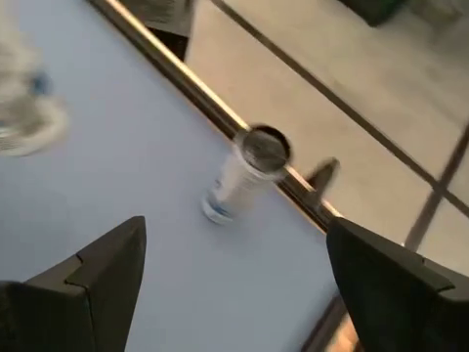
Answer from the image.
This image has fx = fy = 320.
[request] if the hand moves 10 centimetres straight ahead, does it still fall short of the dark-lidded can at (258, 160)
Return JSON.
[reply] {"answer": true}
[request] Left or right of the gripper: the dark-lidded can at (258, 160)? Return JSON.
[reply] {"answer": "right"}
